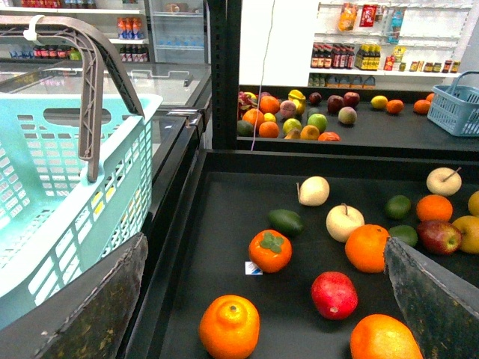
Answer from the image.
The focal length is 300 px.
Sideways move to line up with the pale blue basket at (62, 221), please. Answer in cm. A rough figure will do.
13 left
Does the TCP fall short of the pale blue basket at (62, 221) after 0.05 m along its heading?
Yes
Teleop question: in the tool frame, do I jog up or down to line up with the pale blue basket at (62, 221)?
down
